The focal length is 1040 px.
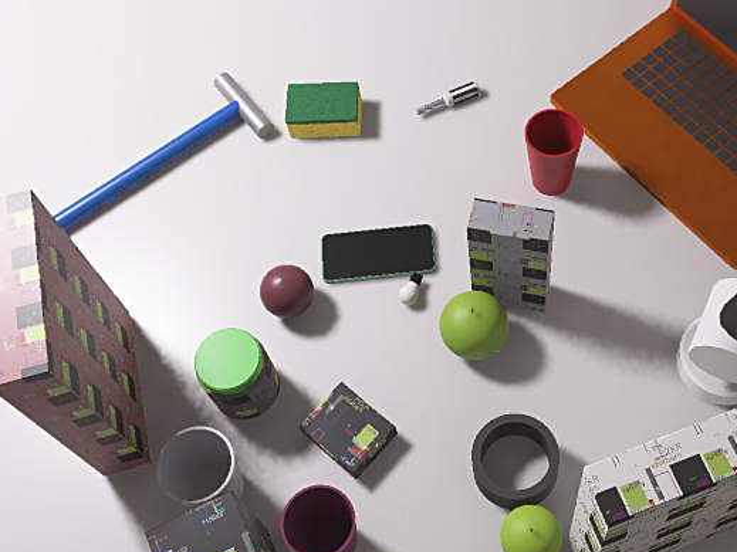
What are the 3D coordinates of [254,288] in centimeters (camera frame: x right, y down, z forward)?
(-14.0, 1.6, 130.1)

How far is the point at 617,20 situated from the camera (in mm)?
1417

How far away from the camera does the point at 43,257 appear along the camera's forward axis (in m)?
1.027

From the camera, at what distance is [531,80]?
139.0 centimetres

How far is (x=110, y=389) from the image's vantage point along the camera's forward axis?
3.710 ft

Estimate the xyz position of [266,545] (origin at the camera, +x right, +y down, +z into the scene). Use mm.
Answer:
(-105, 279, 1086)

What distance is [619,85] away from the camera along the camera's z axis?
4.443 feet

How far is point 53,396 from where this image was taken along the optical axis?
39.44 inches

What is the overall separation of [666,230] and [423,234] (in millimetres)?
303

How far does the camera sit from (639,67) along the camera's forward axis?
4.469 ft

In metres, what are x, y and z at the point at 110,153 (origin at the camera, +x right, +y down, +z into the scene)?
(-0.346, -0.165, 1.420)

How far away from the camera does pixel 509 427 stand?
1.149m

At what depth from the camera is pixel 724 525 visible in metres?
1.063
